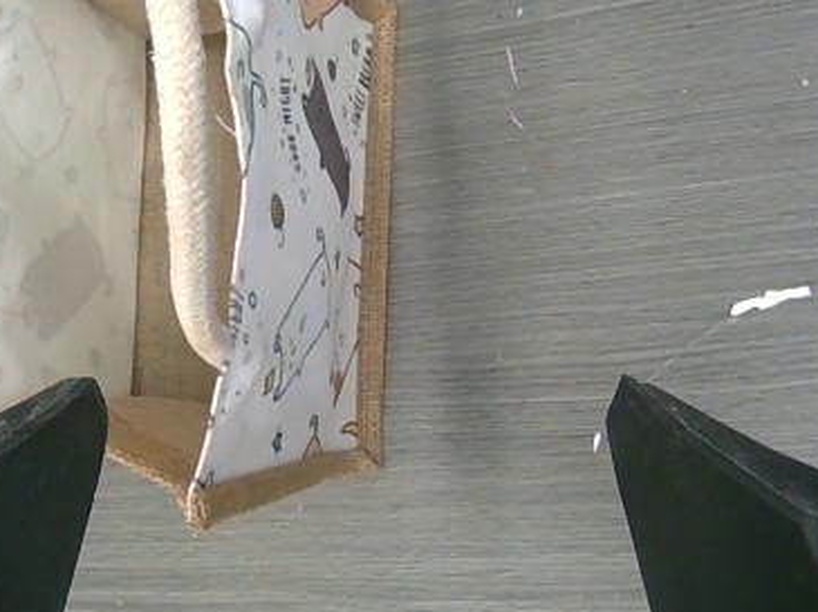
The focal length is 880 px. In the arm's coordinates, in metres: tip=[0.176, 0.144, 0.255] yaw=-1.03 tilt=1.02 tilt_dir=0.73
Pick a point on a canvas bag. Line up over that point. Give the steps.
Canvas bag: pixel (236, 274)
Where the gripper would land: (531, 401)
Offset right in the image ≈ -0.066 m
Offset up in the image ≈ 0.037 m
Image right, in the arm's axes = (cos(yaw), sin(yaw)) = (cos(-1.03), sin(-1.03)) = (0.515, -0.857)
Image up, in the arm's axes = (-sin(yaw), cos(yaw)) = (0.857, 0.515)
Move = offset right · image right + offset up · image up = -0.066 · (0.515, -0.857) + 0.037 · (0.857, 0.515) = (-0.002, 0.076) m
Target = tip + move = (0.176, 0.144) + (-0.002, 0.076) = (0.174, 0.220) m
Distance to move = √((-0.002)² + 0.076²) = 0.076 m
Lined up before the move (within 0.02 m)? 0.076 ≥ 0.02, so no
